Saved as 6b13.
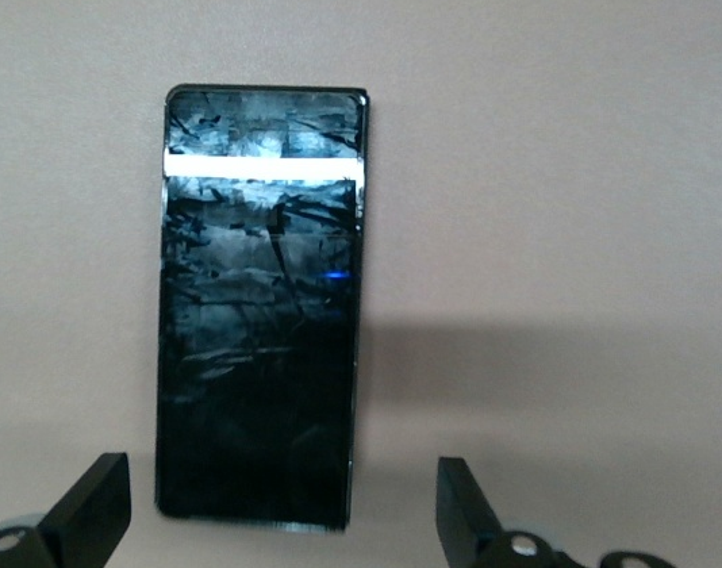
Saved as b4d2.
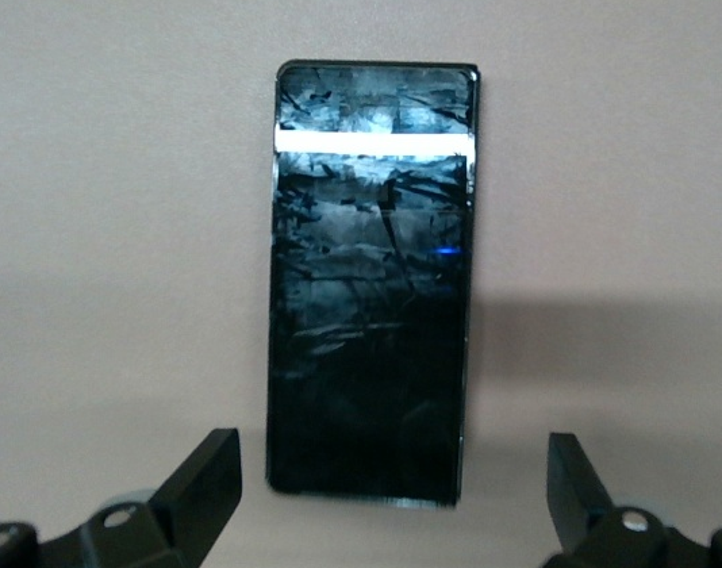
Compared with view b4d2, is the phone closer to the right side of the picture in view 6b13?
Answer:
no
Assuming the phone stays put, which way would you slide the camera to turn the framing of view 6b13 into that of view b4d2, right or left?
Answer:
left
